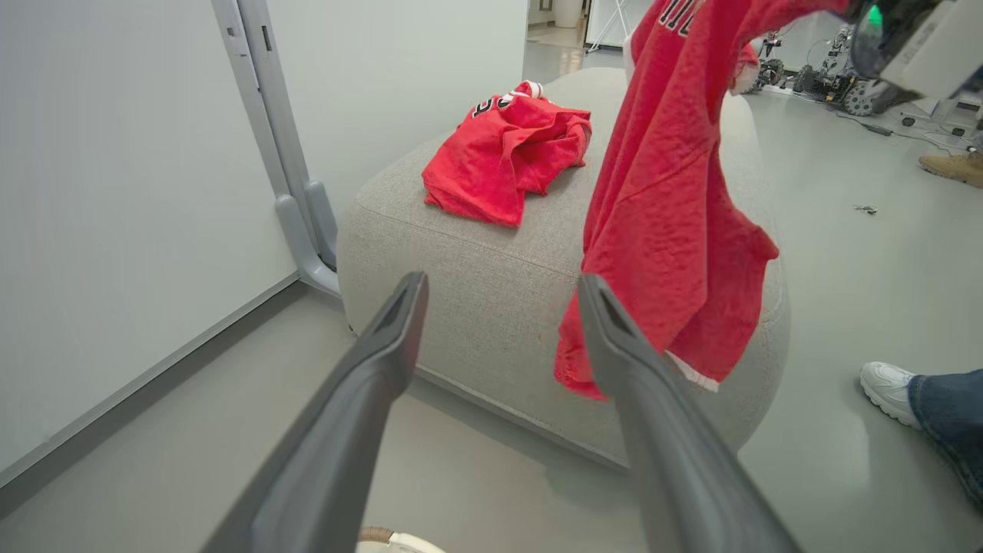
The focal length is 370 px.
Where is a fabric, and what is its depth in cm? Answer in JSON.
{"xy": [520, 139], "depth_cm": 39.8}
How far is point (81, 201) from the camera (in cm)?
42.3
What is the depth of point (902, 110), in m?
2.259
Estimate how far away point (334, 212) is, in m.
0.795
